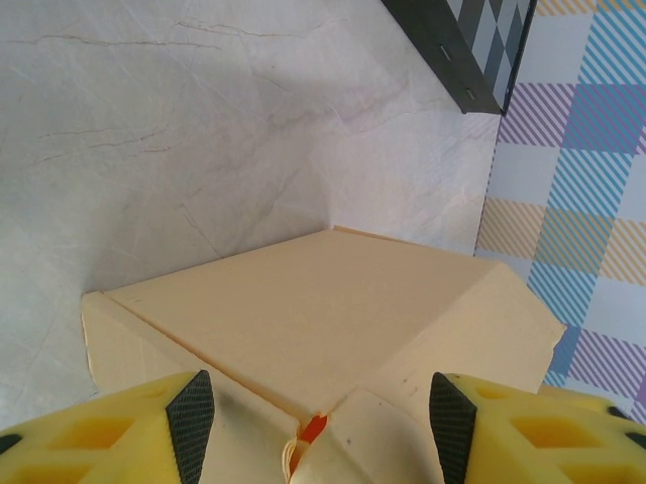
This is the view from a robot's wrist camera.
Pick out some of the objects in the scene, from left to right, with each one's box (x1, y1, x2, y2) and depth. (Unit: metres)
1. beige cardboard box: [82, 229, 563, 483]; 0.124 m
2. black checkered box: [383, 0, 535, 114]; 0.282 m

